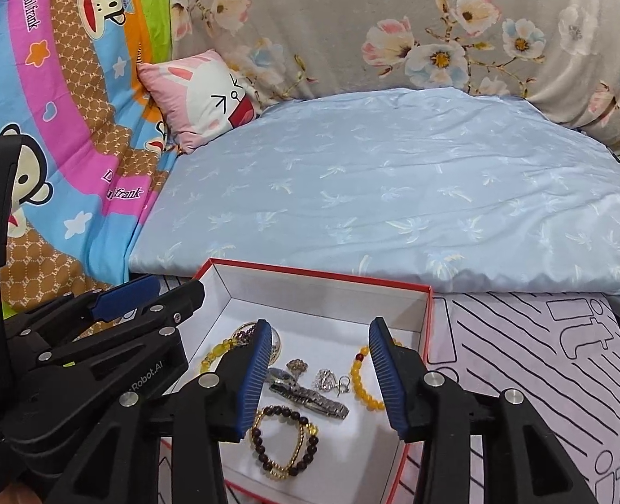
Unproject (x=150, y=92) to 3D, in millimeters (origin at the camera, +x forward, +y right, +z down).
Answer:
(671, -511, -508)

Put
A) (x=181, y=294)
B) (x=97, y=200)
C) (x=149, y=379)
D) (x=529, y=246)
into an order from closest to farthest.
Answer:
(x=149, y=379) → (x=181, y=294) → (x=529, y=246) → (x=97, y=200)

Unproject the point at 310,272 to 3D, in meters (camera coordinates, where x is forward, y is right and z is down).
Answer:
(0.248, 0.001, 0.018)

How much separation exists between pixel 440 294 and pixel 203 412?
10.52 inches

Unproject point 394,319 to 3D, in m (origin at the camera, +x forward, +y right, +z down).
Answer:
(0.244, 0.078, 0.063)

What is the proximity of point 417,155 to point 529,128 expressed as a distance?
48.0 centimetres

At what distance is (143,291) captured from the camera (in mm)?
163

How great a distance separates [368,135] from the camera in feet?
1.906

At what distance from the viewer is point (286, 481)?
160 mm

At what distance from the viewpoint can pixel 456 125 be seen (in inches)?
22.57

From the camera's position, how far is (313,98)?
911 millimetres

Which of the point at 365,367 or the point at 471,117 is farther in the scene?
the point at 471,117

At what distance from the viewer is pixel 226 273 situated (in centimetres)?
29.6

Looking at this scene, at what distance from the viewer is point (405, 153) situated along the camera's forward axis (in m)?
0.479

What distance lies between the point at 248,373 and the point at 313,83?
3.314 feet

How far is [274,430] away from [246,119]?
0.948 meters

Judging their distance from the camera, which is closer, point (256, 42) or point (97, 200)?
point (97, 200)

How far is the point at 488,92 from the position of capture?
707 millimetres

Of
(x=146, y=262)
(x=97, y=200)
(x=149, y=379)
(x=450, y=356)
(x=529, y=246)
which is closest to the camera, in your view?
(x=149, y=379)

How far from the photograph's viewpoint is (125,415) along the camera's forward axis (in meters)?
0.054

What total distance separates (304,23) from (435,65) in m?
0.454

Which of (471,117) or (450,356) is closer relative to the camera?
(450,356)

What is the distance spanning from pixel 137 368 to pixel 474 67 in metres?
1.068
